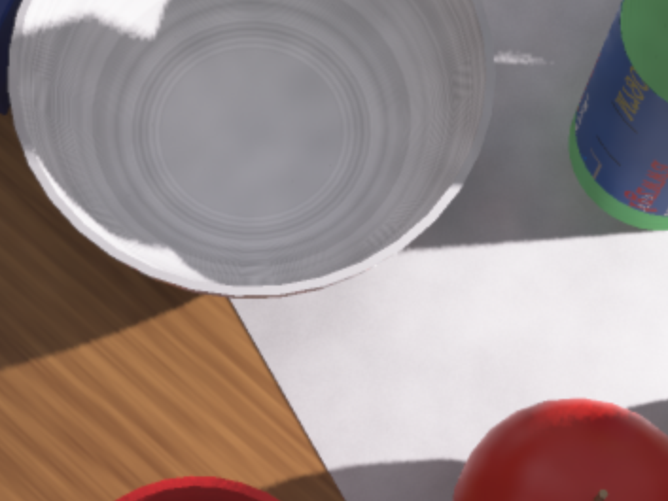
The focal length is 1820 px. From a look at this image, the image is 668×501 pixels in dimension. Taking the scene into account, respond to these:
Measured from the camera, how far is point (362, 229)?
63.3 centimetres

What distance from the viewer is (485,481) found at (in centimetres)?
56.6

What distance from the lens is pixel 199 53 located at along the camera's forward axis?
0.67 meters

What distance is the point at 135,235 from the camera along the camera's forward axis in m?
0.62

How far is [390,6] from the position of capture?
2.148ft

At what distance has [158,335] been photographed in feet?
2.10

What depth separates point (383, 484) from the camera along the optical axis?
0.62 meters

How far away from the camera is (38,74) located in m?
0.62
